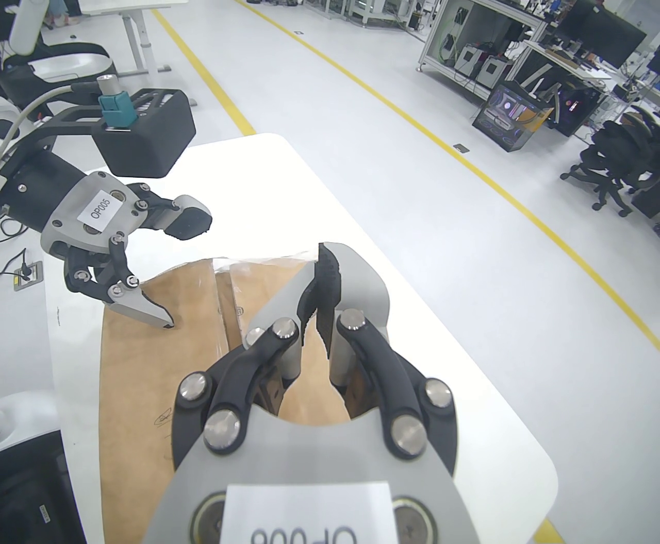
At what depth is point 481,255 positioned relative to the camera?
1.390 metres

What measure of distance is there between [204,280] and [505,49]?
13.545 feet

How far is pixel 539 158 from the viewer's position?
2.179 meters

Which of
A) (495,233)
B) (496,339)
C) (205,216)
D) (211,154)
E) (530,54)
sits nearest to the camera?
(205,216)

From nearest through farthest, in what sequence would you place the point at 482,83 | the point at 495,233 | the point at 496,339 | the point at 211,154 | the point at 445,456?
the point at 445,456, the point at 211,154, the point at 496,339, the point at 495,233, the point at 482,83

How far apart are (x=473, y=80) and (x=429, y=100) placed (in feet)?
2.170

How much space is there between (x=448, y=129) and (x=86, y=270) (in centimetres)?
272.0

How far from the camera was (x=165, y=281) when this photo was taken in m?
0.249

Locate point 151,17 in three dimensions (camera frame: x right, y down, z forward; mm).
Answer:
(-2037, -3066, 2765)

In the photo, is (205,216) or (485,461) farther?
(485,461)

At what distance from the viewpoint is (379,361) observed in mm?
72

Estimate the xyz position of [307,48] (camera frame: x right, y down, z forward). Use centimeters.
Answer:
(-11.8, -252.2, 274.0)

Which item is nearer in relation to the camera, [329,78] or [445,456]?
[445,456]

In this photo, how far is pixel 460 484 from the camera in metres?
0.326

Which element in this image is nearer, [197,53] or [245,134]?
[245,134]

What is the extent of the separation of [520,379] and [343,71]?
3.018 metres

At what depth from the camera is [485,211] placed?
1.607 meters

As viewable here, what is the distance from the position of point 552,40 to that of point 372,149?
229.5 centimetres

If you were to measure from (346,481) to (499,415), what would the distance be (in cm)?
48.6

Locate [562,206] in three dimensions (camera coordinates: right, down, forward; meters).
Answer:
(1.957, -0.472, 1.813)

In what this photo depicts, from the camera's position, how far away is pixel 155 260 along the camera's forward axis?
1.499 ft

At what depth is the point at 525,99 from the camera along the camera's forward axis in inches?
75.58

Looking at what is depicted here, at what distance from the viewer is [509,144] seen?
6.904 ft
